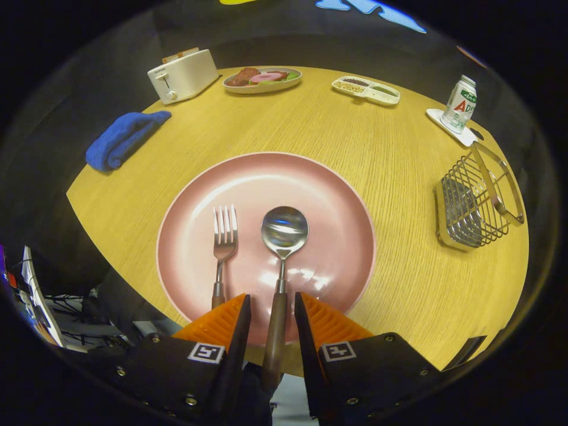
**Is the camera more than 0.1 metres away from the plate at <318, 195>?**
yes

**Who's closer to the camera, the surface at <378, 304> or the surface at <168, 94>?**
the surface at <378, 304>

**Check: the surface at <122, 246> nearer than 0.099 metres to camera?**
no

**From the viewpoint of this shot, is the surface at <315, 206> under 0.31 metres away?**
yes

